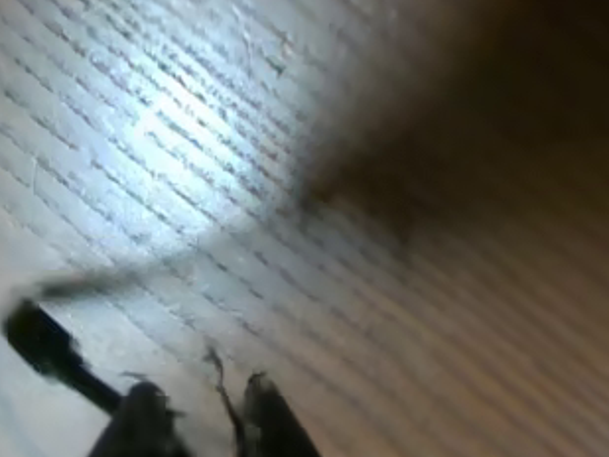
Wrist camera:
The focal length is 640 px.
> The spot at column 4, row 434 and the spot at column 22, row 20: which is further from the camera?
I think the spot at column 4, row 434.
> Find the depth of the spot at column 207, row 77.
Looks like 107 millimetres.
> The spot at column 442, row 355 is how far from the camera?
That's 128 millimetres.
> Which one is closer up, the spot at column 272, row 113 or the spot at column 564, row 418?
The spot at column 272, row 113 is closer.
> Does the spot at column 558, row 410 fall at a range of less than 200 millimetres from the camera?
yes
